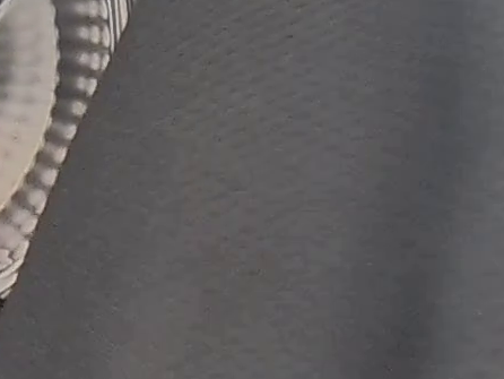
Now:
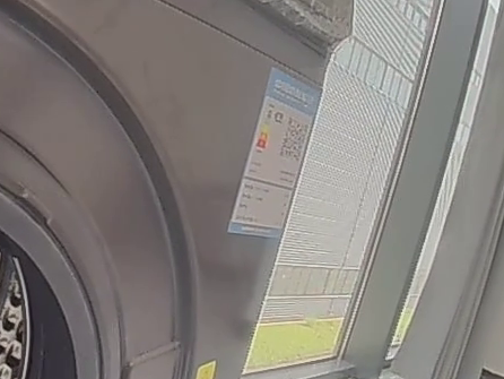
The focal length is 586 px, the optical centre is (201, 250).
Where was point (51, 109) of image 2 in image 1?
out of view
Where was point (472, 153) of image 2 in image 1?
out of view
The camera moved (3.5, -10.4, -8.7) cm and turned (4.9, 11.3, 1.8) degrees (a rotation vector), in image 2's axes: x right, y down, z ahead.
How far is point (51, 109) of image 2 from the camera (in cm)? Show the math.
Same point in image 1: out of view, so can't triangulate
Depth ≈ 27.0 cm
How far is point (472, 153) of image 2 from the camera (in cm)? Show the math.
Same point in image 1: out of view, so can't triangulate
Depth ≈ 200.6 cm
